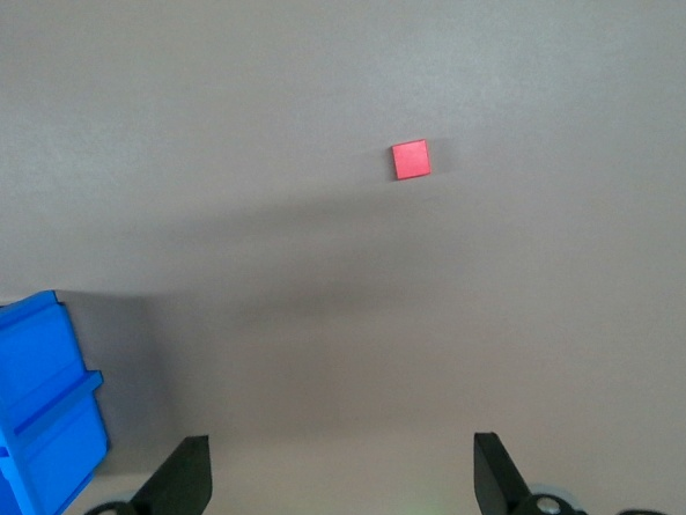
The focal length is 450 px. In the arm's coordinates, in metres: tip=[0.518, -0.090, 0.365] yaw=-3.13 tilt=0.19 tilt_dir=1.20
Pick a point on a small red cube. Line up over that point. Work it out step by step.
Small red cube: pixel (410, 155)
Where the gripper would land: (382, 239)
Offset right in the picture ≈ 0.031 m
Offset up in the picture ≈ 0.094 m
Picture right, in the arm's axes = (cos(yaw), sin(yaw)) = (cos(-3.13), sin(-3.13)) = (-1.000, -0.012)
Picture up, in the arm's axes = (-sin(yaw), cos(yaw)) = (0.012, -1.000)
Move = offset right × picture right + offset up × picture up = 0.031 × (-1.000, -0.012) + 0.094 × (0.012, -1.000) = (-0.030, -0.094) m
Goal = tip + move = (0.518, -0.090) + (-0.030, -0.094) = (0.488, -0.184) m
Length of the move = √((-0.030)² + (-0.094)²) = 0.099 m
Already lined up (within 0.02 m)? 0.099 ≥ 0.02, so no
